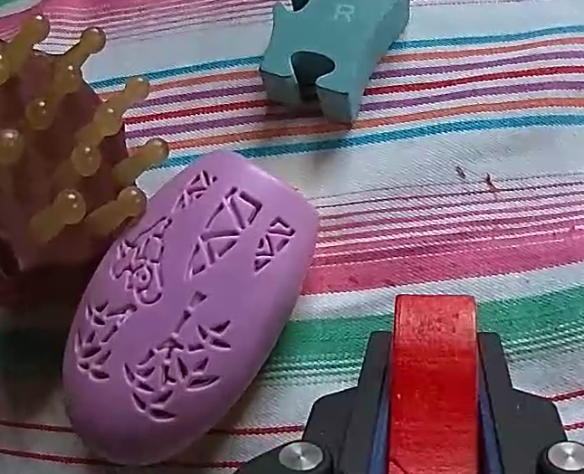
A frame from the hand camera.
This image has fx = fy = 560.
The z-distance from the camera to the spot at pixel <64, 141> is 11.1 centimetres.
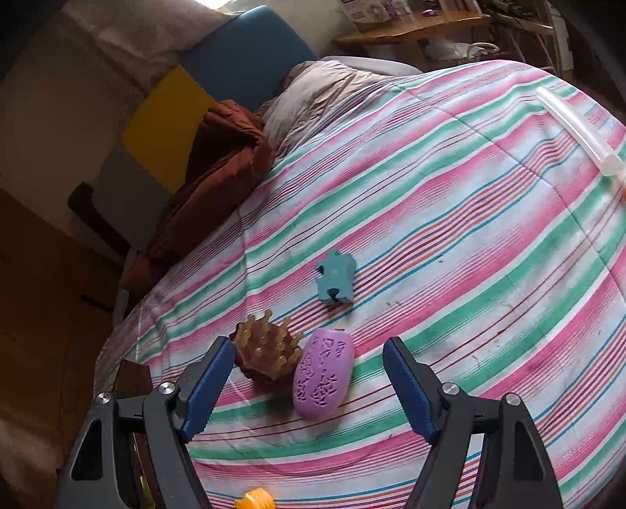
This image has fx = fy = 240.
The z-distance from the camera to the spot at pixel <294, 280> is 24.7 centimetres.
